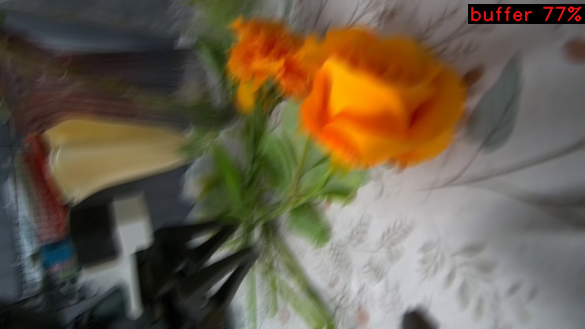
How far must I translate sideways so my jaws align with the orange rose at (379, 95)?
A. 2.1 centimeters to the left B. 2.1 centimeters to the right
B
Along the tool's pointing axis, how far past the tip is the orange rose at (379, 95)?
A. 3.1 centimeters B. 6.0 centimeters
A
